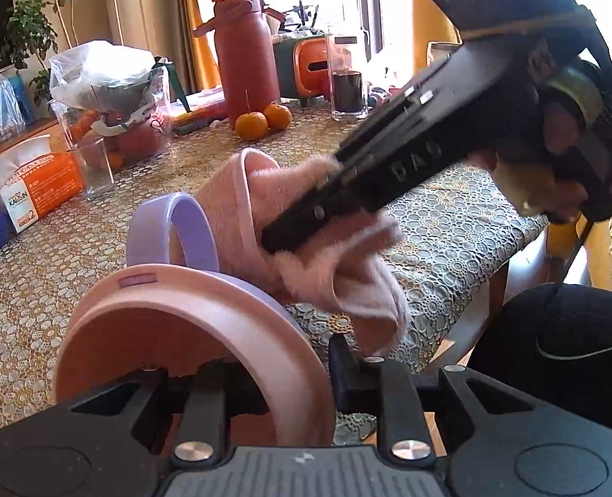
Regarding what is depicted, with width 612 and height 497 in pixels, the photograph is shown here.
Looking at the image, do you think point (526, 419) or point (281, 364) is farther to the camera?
point (281, 364)

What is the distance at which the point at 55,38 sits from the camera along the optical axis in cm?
120.2

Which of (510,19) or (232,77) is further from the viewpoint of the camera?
(232,77)

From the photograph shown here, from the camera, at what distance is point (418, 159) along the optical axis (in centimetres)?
13.3

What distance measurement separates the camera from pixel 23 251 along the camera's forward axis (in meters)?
0.355

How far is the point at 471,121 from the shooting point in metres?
0.118

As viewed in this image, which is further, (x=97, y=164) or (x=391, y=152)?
(x=97, y=164)

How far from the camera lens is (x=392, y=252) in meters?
0.289

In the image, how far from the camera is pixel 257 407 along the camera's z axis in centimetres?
9.5

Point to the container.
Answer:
(189, 320)

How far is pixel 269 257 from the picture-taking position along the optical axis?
0.595 feet

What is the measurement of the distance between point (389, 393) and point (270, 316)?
0.137ft

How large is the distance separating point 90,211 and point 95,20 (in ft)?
5.235

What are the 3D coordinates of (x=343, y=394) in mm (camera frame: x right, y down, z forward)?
(10, 40, 96)

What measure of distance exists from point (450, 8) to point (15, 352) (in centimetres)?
37.5

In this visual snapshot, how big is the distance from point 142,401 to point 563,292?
32.4 cm

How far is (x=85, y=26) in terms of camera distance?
131.1 cm

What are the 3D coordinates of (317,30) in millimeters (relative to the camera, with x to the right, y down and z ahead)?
(25, -453, 673)
